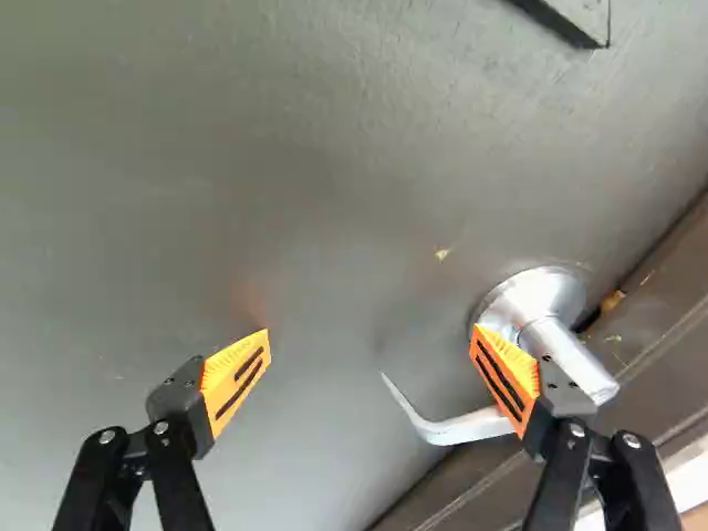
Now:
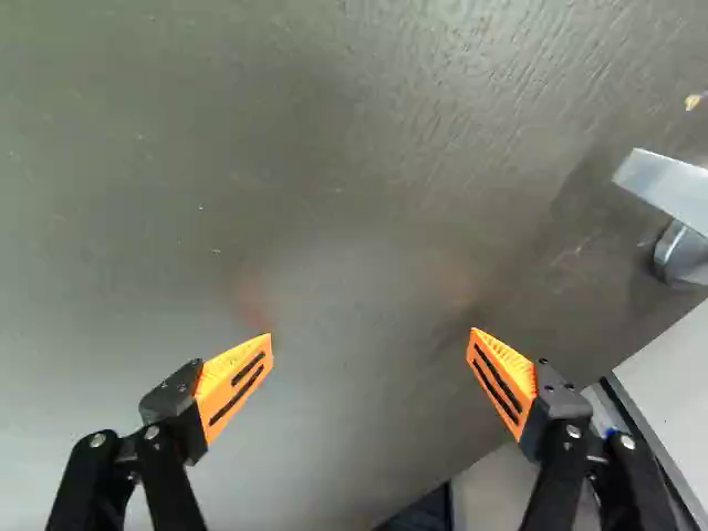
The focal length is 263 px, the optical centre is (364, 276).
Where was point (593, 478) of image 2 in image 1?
on the gripper
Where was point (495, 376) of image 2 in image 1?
on the gripper
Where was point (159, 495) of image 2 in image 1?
on the gripper
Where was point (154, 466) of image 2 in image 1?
on the gripper
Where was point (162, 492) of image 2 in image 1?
on the gripper
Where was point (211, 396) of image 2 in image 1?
moved
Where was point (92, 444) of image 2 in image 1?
on the gripper
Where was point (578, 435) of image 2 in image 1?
on the gripper
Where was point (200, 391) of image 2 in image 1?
moved
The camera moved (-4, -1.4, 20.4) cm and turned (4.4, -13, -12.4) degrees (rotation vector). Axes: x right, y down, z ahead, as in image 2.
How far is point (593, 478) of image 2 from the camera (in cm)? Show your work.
In image 1: it moves with the camera, so can't triangulate
Depth by eye ≈ 10.3 cm
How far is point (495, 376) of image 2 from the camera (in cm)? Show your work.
In image 1: it moves with the camera, so can't triangulate
Depth by eye ≈ 14.8 cm
